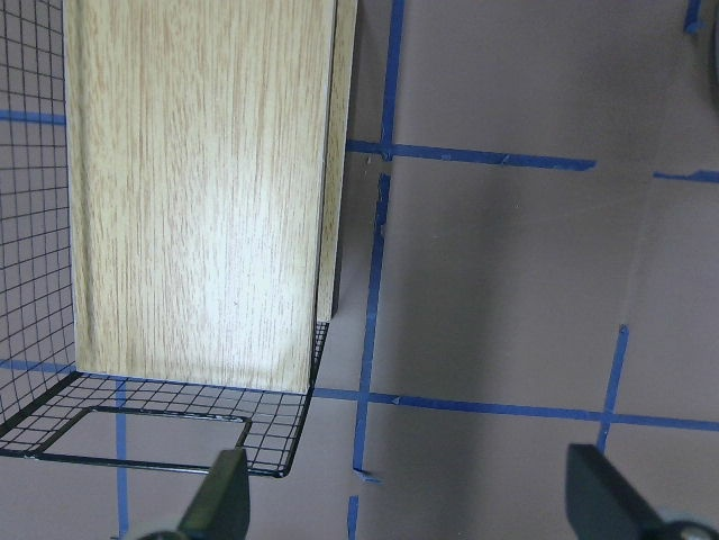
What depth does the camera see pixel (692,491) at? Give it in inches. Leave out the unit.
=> 20.9
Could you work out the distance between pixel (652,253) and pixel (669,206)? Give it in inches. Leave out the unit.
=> 1.7
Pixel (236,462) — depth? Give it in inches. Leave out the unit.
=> 5.5
